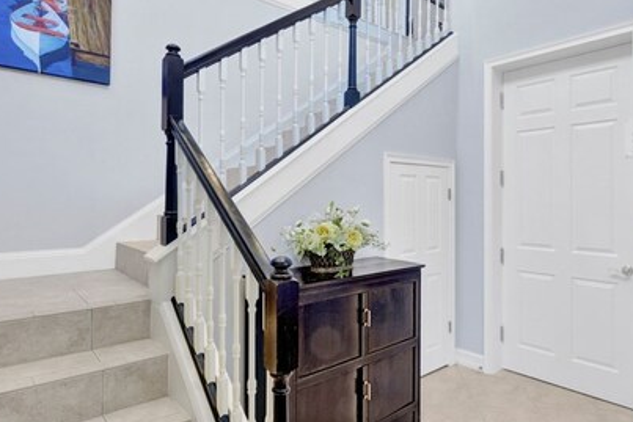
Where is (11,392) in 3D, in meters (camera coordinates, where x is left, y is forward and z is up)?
(1.02, 1.56, -0.62)

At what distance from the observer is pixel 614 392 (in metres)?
2.75

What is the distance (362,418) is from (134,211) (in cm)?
210

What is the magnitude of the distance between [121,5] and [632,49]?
137 inches

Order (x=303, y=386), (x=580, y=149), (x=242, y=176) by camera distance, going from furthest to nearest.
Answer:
(x=580, y=149) > (x=242, y=176) > (x=303, y=386)

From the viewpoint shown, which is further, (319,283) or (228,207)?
(319,283)

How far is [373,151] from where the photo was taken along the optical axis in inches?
117

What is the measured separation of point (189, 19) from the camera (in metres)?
3.38

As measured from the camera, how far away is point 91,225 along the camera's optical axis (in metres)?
3.02

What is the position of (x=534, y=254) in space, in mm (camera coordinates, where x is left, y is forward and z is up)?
(-1714, 3194, -345)

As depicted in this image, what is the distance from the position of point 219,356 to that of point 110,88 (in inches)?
87.1

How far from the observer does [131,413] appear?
1.73 metres

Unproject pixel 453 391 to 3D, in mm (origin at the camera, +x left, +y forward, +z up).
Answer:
(-999, 3012, -1305)

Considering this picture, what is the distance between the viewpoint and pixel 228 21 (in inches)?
141

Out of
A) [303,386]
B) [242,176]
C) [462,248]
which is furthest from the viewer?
[462,248]

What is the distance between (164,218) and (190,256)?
1.07 ft

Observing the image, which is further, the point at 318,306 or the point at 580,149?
the point at 580,149

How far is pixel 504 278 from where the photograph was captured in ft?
11.1

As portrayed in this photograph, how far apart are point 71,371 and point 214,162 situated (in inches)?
73.0

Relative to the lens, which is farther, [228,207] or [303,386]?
[303,386]

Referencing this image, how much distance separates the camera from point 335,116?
280 cm

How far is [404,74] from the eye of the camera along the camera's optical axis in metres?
3.18

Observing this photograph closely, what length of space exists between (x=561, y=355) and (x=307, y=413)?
2094mm
